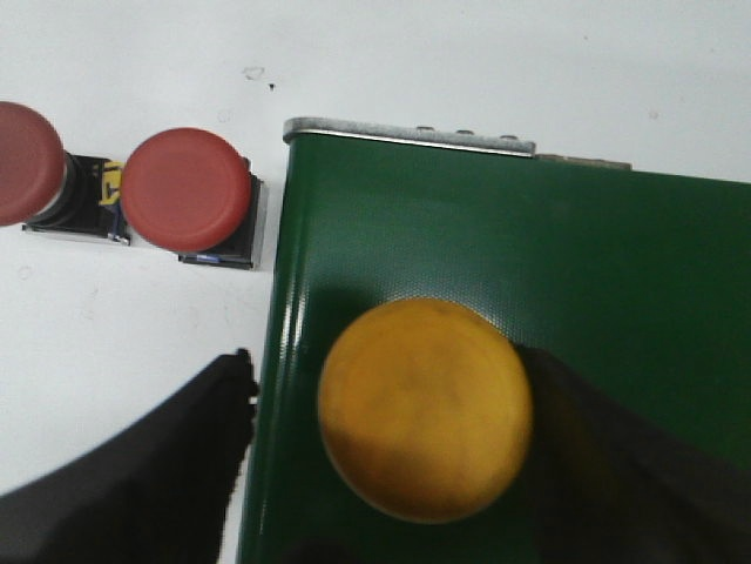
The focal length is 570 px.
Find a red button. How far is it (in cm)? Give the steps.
Pixel: (185, 181)
Opposite edges: (121, 190), (249, 190)
Apparent size = 249 - 121 = 128 px
Real size ≈ 3.7 cm
Distance = focal length · real size / apparent size = 570 · 3.7 / 128 = 16.5 cm
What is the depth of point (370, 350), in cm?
10.8
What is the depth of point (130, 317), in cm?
24.1
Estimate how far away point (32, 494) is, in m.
0.07
